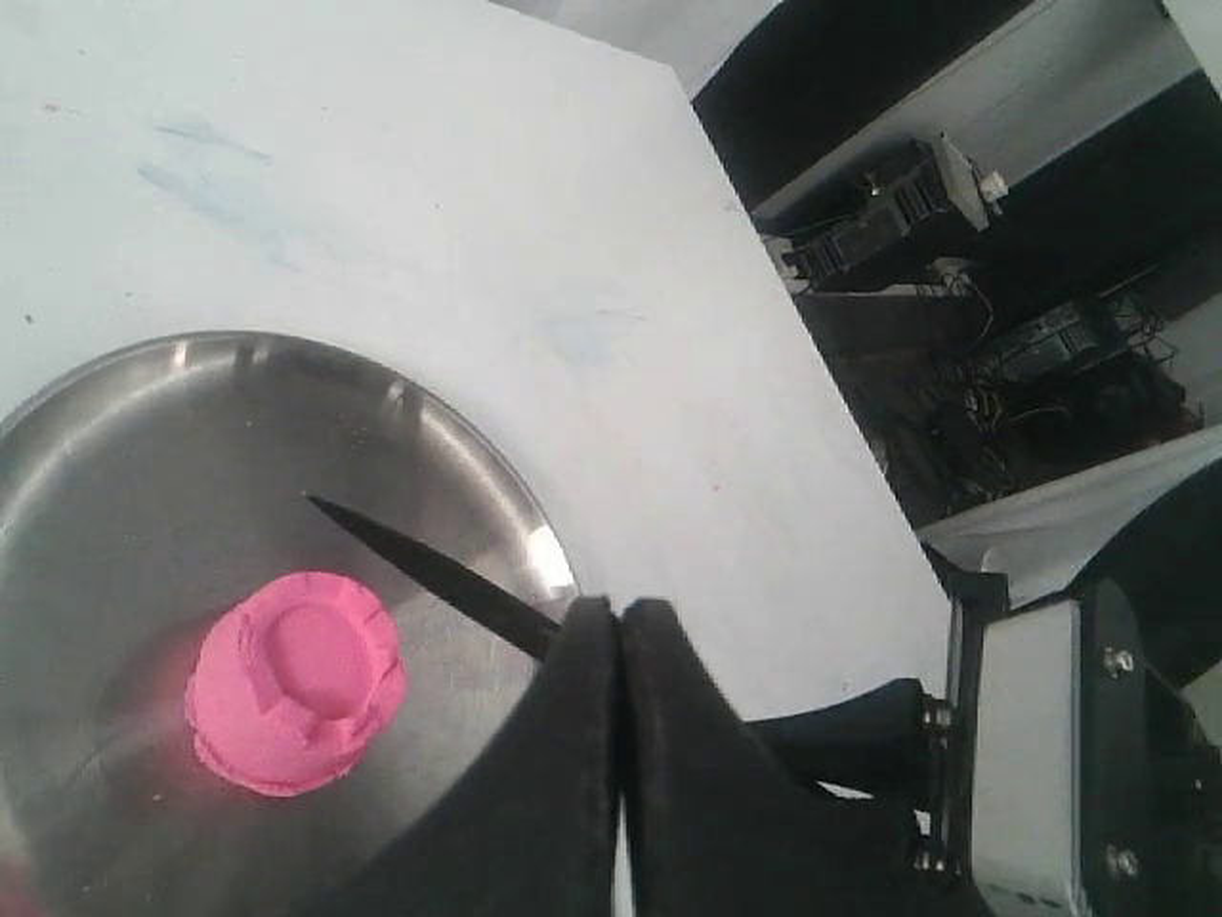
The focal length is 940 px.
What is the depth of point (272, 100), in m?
0.493
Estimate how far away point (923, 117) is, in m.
2.349
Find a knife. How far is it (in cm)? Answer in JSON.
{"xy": [422, 564], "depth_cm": 39.9}
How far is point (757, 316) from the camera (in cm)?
74.3
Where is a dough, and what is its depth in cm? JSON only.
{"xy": [298, 679], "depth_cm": 31.4}
